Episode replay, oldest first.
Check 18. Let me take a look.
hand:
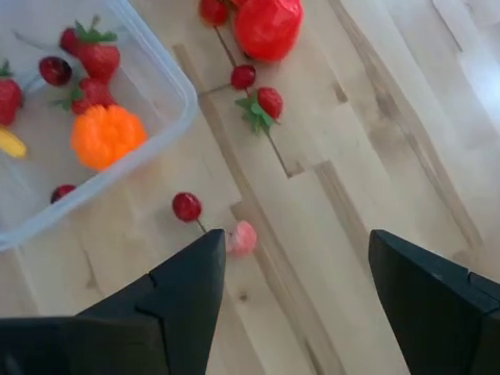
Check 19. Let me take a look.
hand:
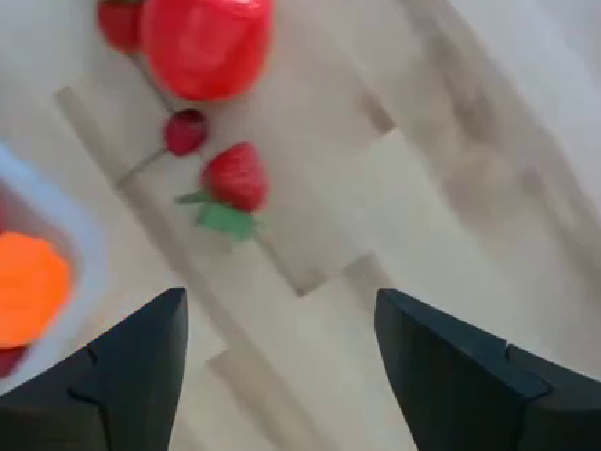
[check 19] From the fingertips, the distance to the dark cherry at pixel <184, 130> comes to 0.123 m.
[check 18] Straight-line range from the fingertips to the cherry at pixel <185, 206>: 0.176 m.
